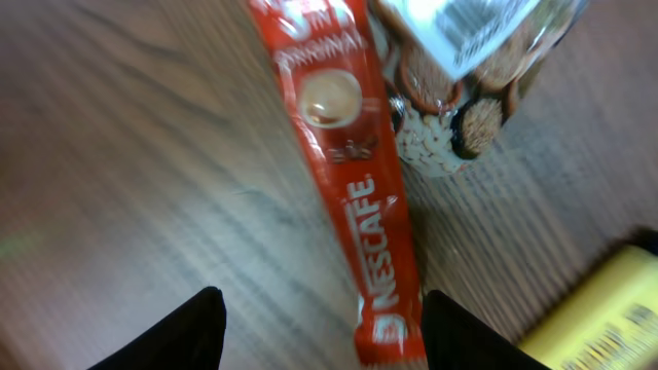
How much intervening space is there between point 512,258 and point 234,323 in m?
0.119

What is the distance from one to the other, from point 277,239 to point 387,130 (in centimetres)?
6.8

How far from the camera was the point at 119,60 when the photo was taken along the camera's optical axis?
143mm

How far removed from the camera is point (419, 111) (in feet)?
0.333

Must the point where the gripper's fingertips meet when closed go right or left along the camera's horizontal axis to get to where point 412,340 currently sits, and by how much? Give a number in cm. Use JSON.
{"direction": "right", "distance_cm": 3.2}

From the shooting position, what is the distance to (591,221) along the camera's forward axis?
0.112 m

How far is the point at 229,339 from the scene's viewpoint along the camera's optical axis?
15.3cm

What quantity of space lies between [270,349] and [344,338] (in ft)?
0.116

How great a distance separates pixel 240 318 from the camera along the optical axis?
150mm

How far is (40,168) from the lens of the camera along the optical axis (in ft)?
0.532

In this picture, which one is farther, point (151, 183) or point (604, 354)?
point (151, 183)

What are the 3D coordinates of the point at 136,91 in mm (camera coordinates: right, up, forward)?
(-82, 40, 143)

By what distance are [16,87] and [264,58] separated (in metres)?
0.127

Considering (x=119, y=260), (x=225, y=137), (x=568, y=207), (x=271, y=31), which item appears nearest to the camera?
(x=271, y=31)

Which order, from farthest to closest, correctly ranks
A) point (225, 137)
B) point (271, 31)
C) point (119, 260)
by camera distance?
point (119, 260) → point (225, 137) → point (271, 31)

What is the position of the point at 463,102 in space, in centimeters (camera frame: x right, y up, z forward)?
(3.9, 2.3, 9.5)

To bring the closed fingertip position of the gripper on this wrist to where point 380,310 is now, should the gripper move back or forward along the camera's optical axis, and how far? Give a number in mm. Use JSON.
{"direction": "forward", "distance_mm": 23}

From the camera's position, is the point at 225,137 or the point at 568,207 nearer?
the point at 568,207

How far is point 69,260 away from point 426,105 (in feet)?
0.606

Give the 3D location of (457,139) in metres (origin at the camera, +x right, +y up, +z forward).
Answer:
(0.040, 0.013, 0.101)

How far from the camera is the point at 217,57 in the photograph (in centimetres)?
13.3

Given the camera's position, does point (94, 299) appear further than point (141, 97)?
Yes

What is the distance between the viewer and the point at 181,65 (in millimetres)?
137

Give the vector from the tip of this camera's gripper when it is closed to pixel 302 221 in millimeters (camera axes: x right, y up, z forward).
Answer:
(-9, 19, 41)

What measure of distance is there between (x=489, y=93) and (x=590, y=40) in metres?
0.044

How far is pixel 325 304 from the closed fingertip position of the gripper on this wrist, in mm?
47

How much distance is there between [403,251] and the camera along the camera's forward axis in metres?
0.113
